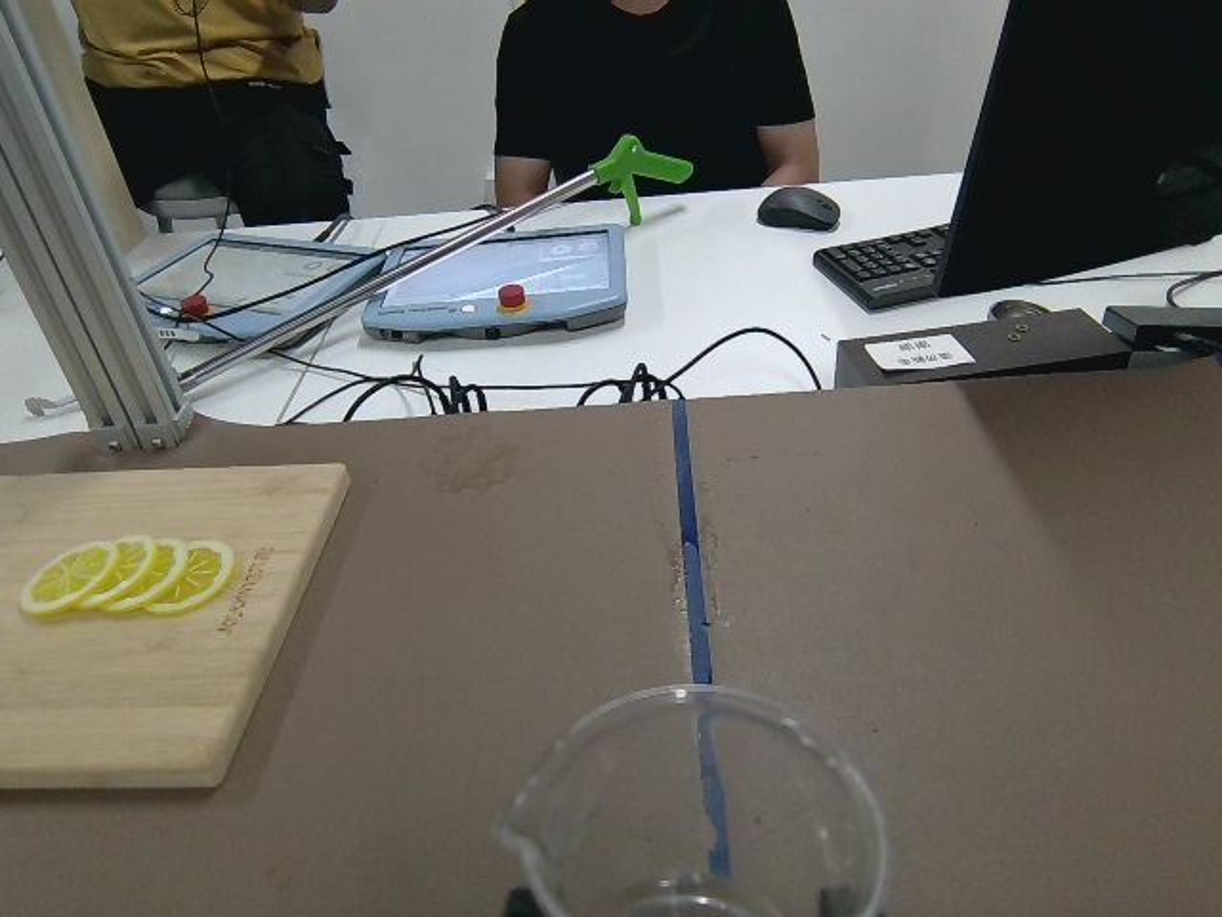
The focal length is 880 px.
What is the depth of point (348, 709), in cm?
46.1
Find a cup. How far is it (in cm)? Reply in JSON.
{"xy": [690, 801], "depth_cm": 38.1}
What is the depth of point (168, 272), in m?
1.117
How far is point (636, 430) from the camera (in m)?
0.641
